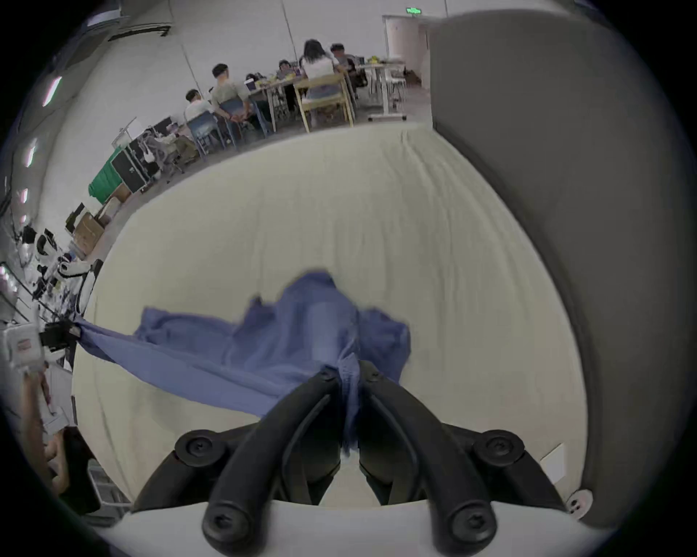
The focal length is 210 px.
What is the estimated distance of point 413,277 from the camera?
318mm

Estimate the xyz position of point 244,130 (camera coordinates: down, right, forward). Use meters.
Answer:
(-2.405, -1.677, 2.498)

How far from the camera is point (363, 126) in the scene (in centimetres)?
73.2

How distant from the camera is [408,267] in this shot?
32.9 cm

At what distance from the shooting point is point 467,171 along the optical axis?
45.9cm

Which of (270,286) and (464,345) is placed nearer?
(464,345)

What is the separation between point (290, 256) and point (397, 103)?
386.8cm

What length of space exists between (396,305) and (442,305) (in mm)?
70

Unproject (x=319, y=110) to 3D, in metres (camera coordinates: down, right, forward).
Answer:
(-2.383, -0.409, 2.260)

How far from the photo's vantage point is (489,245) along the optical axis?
327 millimetres

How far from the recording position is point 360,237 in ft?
1.233

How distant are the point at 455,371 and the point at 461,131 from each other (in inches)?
27.00

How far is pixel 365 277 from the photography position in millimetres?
331

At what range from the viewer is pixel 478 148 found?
1.423 ft

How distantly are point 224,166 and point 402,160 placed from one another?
783mm

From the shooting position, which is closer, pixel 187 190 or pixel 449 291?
pixel 449 291

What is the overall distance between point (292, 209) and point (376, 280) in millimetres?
275

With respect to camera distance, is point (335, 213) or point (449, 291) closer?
point (449, 291)

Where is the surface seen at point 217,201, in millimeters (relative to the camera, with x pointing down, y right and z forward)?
(-257, -433, 565)

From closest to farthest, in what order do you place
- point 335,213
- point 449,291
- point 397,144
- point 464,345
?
point 464,345 < point 449,291 < point 335,213 < point 397,144

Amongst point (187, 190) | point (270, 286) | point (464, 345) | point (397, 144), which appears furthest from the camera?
point (187, 190)

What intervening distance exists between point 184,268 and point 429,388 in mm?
581

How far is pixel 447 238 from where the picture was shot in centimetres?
34.8
